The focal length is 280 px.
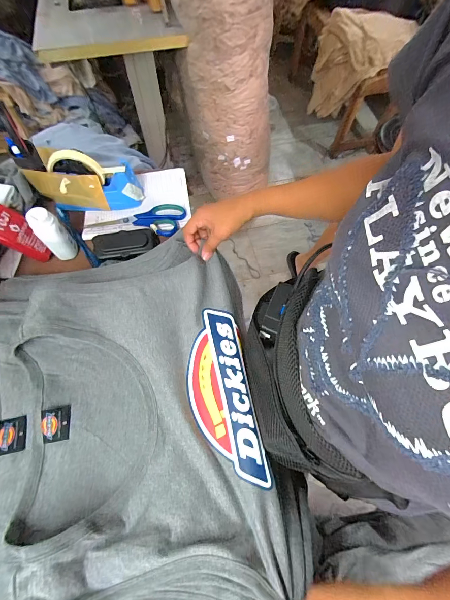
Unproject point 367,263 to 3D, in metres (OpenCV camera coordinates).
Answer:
(0.097, -0.025, 0.193)

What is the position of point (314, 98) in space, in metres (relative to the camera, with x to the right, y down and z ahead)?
(0.482, -1.088, 1.535)

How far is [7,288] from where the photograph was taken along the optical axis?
0.447 meters

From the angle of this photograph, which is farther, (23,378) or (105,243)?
(105,243)

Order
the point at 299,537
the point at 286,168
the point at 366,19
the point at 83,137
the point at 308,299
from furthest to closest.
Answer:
1. the point at 286,168
2. the point at 366,19
3. the point at 83,137
4. the point at 299,537
5. the point at 308,299

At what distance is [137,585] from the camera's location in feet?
0.950

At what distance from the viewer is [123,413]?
380 mm

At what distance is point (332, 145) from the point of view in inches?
67.45

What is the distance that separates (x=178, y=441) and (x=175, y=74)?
5.552 feet

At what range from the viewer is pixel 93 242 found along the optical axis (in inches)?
20.21

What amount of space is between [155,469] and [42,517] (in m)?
0.127

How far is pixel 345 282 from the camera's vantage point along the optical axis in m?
0.211

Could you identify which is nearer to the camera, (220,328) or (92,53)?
(220,328)

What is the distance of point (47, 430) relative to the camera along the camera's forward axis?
0.351m

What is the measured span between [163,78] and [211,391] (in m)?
1.656

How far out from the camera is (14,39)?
1.278 metres

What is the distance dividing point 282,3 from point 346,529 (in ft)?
7.591

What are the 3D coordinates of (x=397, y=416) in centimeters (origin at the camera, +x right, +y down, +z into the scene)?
(10.7, 7.2, 17.6)

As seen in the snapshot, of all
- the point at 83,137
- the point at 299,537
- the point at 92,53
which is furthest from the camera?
the point at 92,53

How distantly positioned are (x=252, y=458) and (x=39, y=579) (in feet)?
0.756

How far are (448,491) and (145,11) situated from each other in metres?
1.509

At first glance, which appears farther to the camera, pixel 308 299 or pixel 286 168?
pixel 286 168

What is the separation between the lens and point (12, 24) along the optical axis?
1.400m
